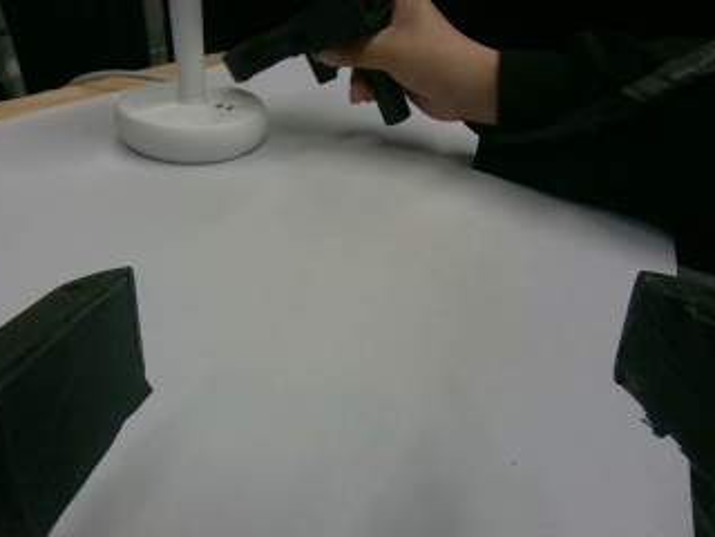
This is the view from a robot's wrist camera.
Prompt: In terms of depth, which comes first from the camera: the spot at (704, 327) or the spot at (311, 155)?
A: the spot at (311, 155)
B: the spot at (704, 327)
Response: B

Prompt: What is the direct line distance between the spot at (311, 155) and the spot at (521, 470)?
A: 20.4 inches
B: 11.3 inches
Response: B

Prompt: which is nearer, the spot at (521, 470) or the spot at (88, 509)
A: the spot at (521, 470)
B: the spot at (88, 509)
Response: B

